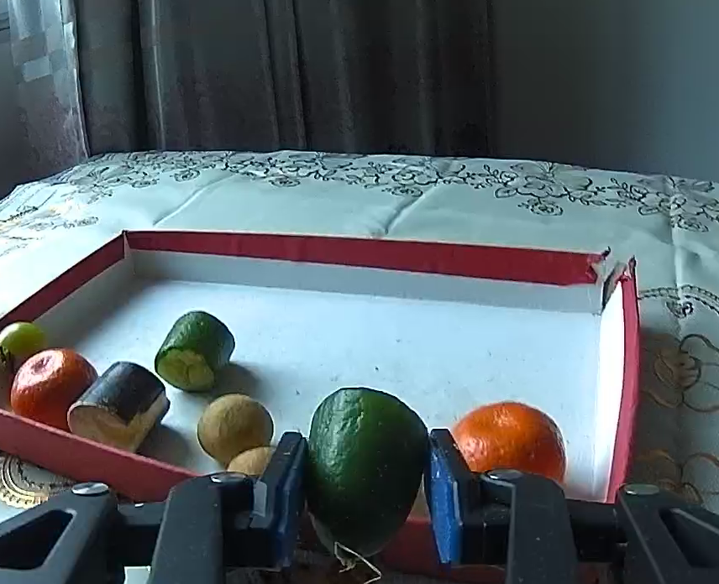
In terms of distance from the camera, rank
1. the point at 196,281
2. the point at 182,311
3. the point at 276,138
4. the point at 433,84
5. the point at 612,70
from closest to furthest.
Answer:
1. the point at 182,311
2. the point at 196,281
3. the point at 276,138
4. the point at 612,70
5. the point at 433,84

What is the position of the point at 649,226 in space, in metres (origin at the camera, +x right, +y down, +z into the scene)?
(0.223, -0.051, 0.446)

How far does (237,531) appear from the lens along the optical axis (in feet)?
0.292

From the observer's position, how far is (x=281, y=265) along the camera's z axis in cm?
38.7

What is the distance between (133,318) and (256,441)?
0.167 metres

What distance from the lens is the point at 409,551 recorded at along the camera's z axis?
18.9 cm

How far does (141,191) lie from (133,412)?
1.309 feet

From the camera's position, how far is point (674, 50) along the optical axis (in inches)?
38.29

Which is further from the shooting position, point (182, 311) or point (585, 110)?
point (585, 110)

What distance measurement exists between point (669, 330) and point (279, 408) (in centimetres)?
21.4

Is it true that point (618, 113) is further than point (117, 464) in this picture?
Yes

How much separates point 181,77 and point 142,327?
588 millimetres

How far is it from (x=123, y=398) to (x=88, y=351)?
0.111 metres

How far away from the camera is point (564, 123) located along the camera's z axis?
120.9 centimetres

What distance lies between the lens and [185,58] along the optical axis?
839 mm

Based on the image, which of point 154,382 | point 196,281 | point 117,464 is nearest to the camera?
point 117,464

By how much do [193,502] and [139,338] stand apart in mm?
284

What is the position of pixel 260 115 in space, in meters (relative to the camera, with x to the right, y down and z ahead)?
(-0.156, -0.280, 0.961)

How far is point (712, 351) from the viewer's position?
29.5 centimetres

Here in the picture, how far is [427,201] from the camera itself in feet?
1.661

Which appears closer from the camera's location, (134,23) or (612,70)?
(134,23)

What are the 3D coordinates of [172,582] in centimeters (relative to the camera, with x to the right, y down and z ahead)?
(-2.2, 3.4, 6.6)

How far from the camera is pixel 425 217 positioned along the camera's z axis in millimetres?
480
